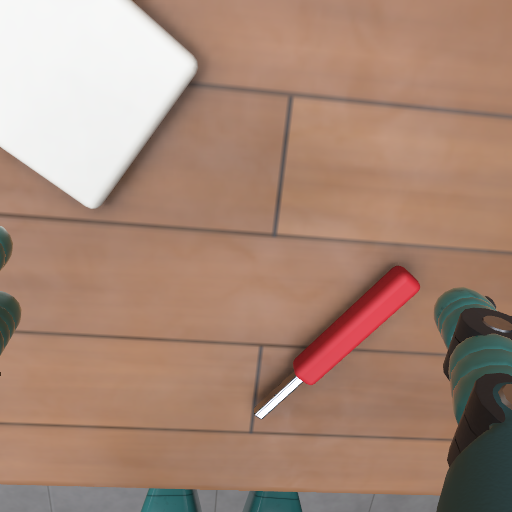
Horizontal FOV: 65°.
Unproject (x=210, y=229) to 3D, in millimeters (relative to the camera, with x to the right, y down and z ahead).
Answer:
(-27, -16, 240)

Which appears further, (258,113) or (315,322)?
(315,322)

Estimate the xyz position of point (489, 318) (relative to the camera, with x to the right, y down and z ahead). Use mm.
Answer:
(64, 17, 109)

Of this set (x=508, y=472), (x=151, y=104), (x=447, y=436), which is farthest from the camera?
(x=447, y=436)

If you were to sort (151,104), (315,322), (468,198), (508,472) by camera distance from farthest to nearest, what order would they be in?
(315,322)
(468,198)
(151,104)
(508,472)

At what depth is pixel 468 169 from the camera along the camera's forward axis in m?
0.23

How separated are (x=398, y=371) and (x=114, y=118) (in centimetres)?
24.7

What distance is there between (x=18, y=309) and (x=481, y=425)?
0.421 feet

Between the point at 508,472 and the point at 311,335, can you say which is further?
the point at 311,335

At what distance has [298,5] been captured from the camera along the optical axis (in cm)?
19.7

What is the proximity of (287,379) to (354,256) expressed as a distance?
3.82 inches

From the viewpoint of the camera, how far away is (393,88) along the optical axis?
0.21 m

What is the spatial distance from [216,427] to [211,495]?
140.9 cm

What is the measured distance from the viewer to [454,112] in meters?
0.22

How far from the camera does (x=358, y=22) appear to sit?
201 mm

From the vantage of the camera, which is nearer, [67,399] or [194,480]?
[67,399]

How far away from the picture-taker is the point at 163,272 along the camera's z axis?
25.0 centimetres

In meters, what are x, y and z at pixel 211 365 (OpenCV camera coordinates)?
(-0.031, 0.076, 0.278)

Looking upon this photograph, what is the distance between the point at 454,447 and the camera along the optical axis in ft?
0.28

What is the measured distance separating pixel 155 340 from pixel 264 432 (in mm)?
113

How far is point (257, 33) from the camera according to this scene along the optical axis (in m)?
0.20

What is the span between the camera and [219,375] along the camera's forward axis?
282 mm

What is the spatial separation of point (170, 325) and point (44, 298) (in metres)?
0.08
